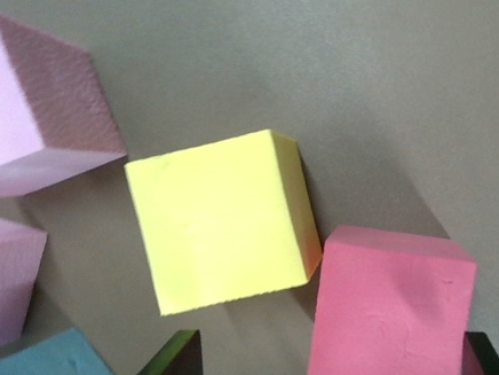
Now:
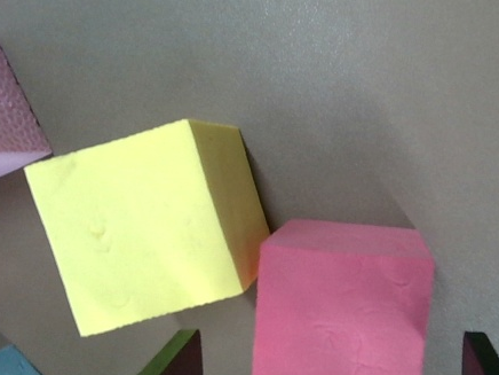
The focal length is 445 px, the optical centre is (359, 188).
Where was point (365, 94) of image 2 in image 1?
[411, 116]
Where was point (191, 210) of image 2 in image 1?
[267, 208]
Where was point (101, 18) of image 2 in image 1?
[180, 39]
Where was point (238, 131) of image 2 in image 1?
[296, 143]
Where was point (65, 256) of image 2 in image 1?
[154, 243]
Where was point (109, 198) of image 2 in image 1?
[196, 195]
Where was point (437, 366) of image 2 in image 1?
hidden
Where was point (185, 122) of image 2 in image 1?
[267, 131]
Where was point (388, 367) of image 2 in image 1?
[432, 356]
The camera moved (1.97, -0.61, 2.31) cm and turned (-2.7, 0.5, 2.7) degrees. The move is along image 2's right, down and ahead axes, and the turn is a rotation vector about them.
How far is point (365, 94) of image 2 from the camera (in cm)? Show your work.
Same point in image 1: (411, 116)
Lens distortion: small
Without the rotation = (411, 116) rotated by (2.7, -0.5, -2.7) degrees = (404, 92)
Shift in x = 404 − 365 = 39 px
Pixels from centre = 404 − 359 = 45 px
Depth = (focal length × move right − pixels from centre × move ahead) / shift = (445 × 1.97 − 45 × 2.31) / 39 = (876.65 − 103.95) / 39 = 772.7 / 39 = 19.8 cm
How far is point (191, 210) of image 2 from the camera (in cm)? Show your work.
Same point in image 1: (267, 208)
Lens distortion: small
Without the rotation = (267, 208) rotated by (2.7, -0.5, -2.7) degrees = (264, 191)
Shift in x = 264 − 191 = 73 px
Pixels from centre = 264 − 359 = -95 px
Depth = (focal length × move right − pixels from centre × move ahead) / shift = (445 × 1.97 − (-95) × 2.31) / 73 = (876.65 − (-219.45)) / 73 = 1096.1 / 73 = 15.0 cm
